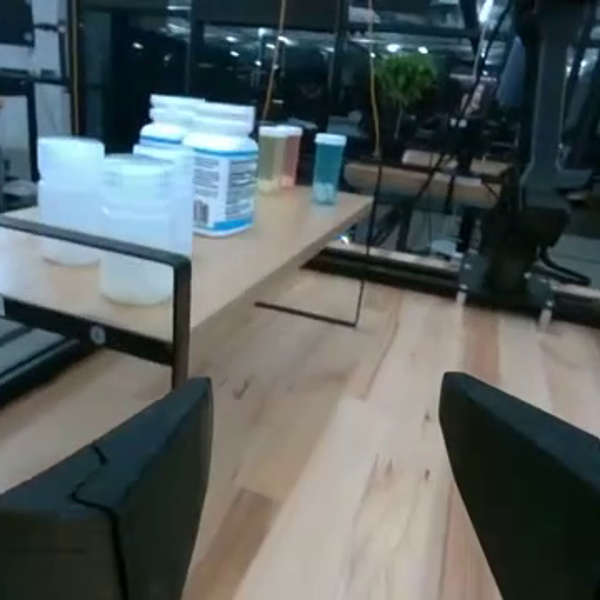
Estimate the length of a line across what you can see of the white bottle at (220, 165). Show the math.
Actual size ≈ 8.3 cm
Edges: (220, 104), (220, 235)
Apparent size = 235 - 104 = 131 px
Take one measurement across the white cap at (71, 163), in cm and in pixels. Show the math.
Actual size ≈ 2.2 cm
Edges: (71, 137), (71, 182)
Apparent size = 182 - 137 = 45 px
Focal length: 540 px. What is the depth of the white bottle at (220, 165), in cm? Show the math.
Distance = focal length · actual size / apparent size = 540 · 8.3 / 131 = 34.2 cm
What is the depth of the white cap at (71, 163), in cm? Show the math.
Distance = focal length · actual size / apparent size = 540 · 2.2 / 45 = 26.4 cm
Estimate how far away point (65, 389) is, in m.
0.440
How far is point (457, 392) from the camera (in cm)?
9.8
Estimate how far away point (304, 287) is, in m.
0.720
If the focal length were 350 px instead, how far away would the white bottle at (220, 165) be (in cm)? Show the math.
Distance = focal length · actual size / apparent size = 350 · 8.3 / 131 = 22.2 cm
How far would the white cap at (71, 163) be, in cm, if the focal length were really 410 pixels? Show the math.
Distance = focal length · actual size / apparent size = 410 · 2.2 / 45 = 20.0 cm
